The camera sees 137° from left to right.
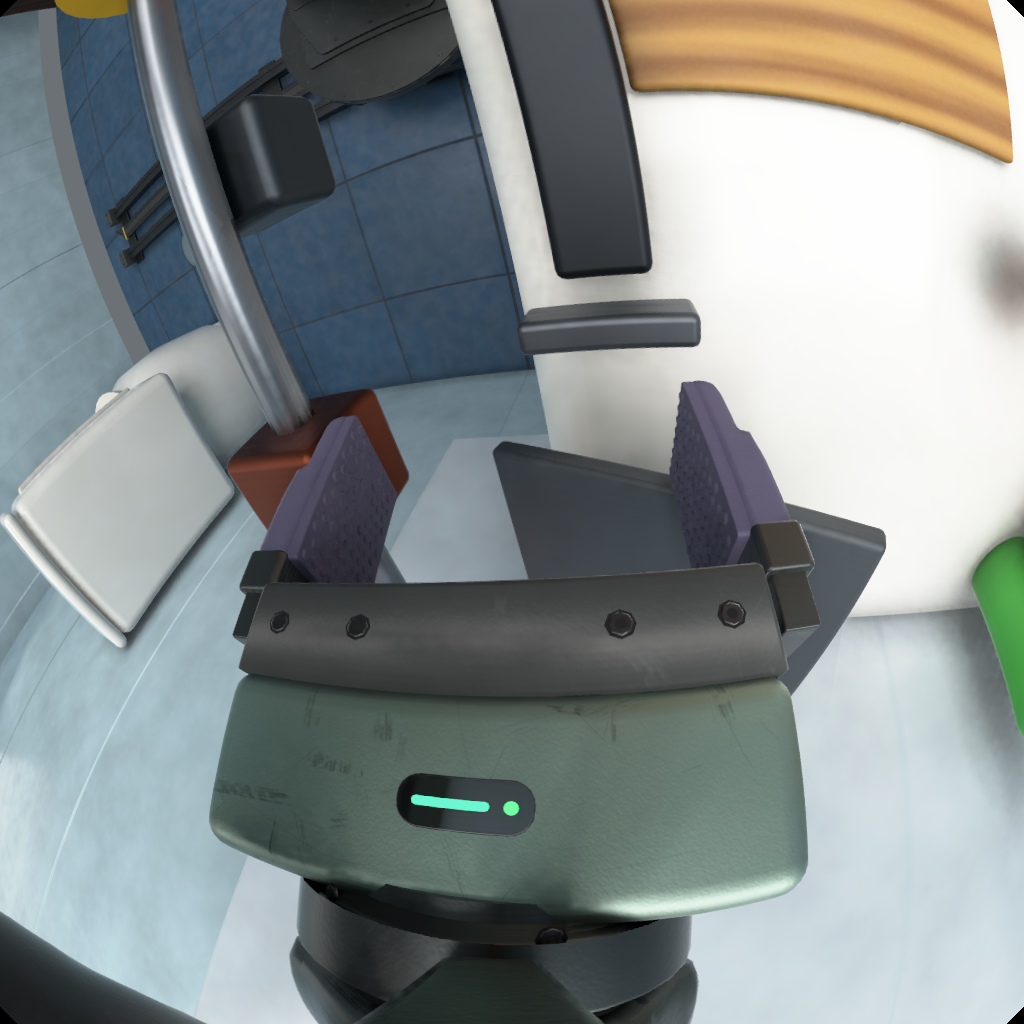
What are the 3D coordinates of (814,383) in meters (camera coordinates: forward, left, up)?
(0.159, -0.140, 0.060)

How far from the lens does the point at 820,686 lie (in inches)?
8.98

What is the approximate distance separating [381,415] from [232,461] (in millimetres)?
65

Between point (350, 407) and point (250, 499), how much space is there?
5.8 cm

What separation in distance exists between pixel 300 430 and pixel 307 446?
0.70 inches

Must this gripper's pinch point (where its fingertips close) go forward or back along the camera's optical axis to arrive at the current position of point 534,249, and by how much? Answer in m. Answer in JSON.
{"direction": "forward", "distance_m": 0.029}

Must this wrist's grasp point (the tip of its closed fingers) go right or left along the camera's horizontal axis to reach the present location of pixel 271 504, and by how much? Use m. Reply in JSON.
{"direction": "left", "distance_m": 0.098}

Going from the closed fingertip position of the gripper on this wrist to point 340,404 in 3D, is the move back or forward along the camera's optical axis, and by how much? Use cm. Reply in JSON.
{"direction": "forward", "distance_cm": 2.5}

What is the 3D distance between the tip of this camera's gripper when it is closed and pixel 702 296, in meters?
0.104

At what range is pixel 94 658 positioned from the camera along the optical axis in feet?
2.026

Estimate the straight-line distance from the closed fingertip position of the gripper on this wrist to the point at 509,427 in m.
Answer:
0.785

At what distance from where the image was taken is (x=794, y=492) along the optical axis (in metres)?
0.201

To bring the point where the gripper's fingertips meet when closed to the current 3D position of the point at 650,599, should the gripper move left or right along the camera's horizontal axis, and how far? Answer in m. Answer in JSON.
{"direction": "right", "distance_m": 0.019}

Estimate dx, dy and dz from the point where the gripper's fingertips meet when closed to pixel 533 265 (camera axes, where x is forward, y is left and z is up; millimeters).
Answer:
(37, -7, 86)

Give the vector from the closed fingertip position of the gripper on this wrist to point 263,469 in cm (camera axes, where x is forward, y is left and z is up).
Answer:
(1.0, 9.4, -0.6)

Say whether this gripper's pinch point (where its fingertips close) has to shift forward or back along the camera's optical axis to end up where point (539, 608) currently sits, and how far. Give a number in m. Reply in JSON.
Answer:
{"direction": "back", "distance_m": 0.064}

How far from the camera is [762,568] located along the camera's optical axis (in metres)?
0.063

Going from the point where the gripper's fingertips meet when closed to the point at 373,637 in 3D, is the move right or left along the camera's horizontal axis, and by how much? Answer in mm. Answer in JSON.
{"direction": "left", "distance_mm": 26}

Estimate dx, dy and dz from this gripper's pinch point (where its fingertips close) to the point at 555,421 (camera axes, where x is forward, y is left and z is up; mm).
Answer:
(97, -21, 27)

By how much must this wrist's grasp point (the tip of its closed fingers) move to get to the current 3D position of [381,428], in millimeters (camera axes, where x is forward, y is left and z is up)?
(38, 56, 13)
